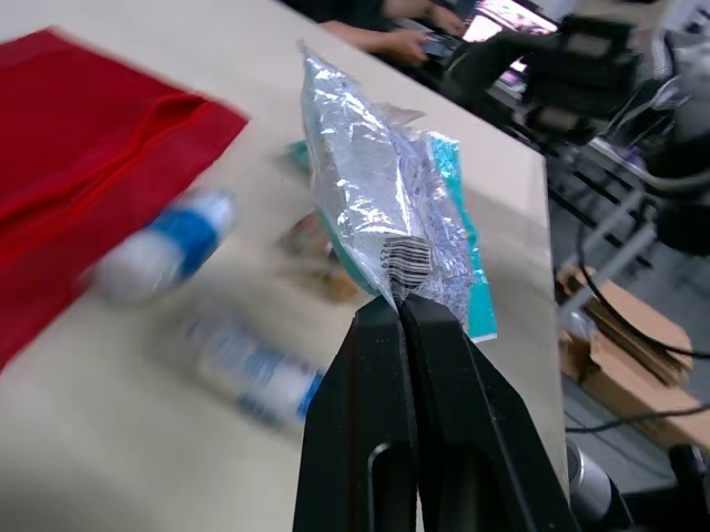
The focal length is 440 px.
Prompt: Is the surface at column 235, row 177 at a shallower depth than the surface at column 344, row 236? Answer yes or no.
Response: no

Prompt: distance from camera to the surface at column 159, row 349? Tell me briefly.
Response: Roughly 193 mm from the viewpoint.

Prompt: At what distance from the camera does the surface at column 350, row 262 appear? Tell me briefly.
Response: Roughly 112 mm from the viewpoint.

Prompt: What is the distance between the surface at column 262, row 371 and the surface at column 235, row 177, measured point to point? Tell me briefly.
Response: Somewhere around 170 mm.

Prompt: Let me check the distance from the surface at column 344, row 236 to the surface at column 622, row 509. Tell me briefly.
Response: 442 mm

Prompt: For this image, is the camera closer to the surface at column 622, row 509 or not, when compared with the surface at column 262, row 371? Answer yes or no.
Response: no

Prompt: Find the distance between the surface at column 36, row 356 and the camera. Tell me briefly.
Response: Estimated at 171 mm.

